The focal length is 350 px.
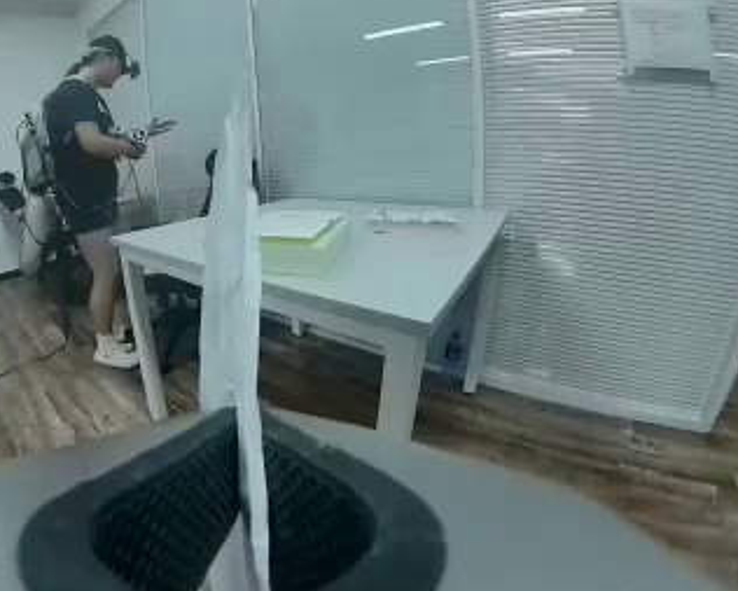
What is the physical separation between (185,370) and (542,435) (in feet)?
5.040

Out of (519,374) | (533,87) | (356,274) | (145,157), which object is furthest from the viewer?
(145,157)

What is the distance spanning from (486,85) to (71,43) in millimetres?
3620

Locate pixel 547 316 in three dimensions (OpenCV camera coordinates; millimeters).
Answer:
(707, 93, 1447)

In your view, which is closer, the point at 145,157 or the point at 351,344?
the point at 351,344

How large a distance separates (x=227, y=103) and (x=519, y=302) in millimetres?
1755

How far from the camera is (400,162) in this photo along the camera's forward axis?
1464 millimetres

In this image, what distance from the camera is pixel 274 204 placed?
60.77 inches

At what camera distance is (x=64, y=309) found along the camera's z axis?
5.926ft

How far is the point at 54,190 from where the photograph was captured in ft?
3.678

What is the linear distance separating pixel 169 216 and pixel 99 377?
53.03 inches

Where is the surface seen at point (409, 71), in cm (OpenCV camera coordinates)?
(21.5, -87.8, 130.0)

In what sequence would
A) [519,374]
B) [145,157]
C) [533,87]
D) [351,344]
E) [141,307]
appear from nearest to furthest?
1. [141,307]
2. [533,87]
3. [519,374]
4. [351,344]
5. [145,157]

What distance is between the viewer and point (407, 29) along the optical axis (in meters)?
1.232

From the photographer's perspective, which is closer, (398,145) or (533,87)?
(533,87)

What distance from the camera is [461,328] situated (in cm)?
157.6

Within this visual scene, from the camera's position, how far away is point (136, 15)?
168.9 centimetres

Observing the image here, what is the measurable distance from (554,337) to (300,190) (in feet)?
4.282

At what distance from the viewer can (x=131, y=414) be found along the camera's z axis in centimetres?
119.6

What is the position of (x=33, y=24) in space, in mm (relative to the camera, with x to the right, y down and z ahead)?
(-2822, -2446, 1609)

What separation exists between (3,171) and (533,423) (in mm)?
4063

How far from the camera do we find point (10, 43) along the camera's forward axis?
1497 millimetres
